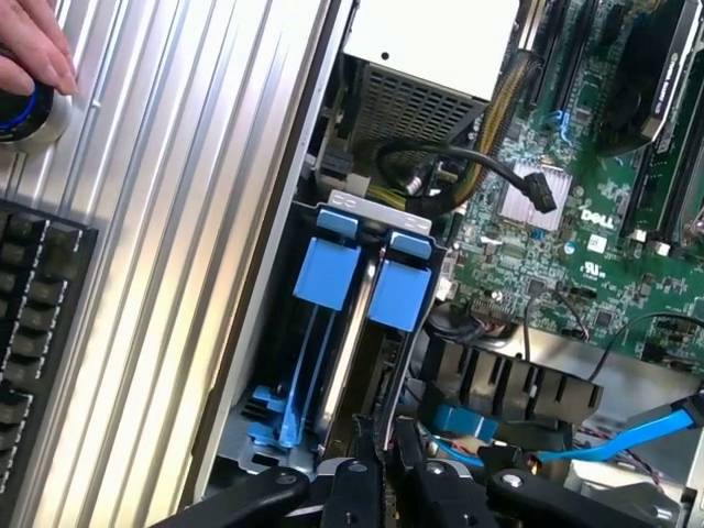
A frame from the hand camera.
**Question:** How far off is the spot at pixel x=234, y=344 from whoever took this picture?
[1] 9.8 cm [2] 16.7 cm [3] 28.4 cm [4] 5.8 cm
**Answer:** 2

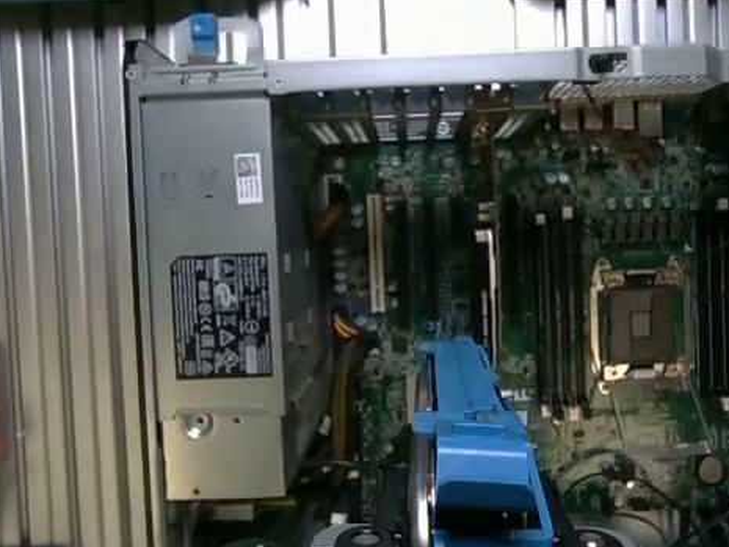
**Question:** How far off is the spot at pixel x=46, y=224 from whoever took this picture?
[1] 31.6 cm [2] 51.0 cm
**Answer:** 2

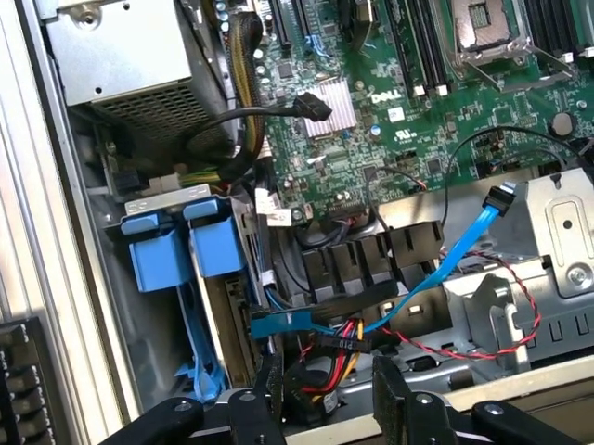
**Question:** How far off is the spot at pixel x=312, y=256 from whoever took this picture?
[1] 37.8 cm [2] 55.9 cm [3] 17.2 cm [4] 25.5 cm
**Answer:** 4

